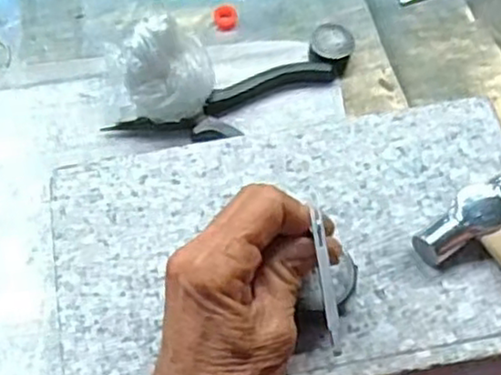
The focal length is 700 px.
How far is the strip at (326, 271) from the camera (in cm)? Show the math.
Edge pixels: (313, 206), (339, 355)
Physical size: about 6.0 cm
Size in the image = sqrt((339 - 313)^2 + (355 - 206)^2) = 151 px
Distance = focal length * physical size / size in the image = 700 * 6.0 / 151 = 27.8 cm
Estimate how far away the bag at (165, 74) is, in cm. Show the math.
Edge pixels: (165, 13), (165, 122)
Physical size: about 7.0 cm
Size in the image = 122 - 13 = 109 px
Distance = focal length * physical size / size in the image = 700 * 7.0 / 109 = 45.0 cm
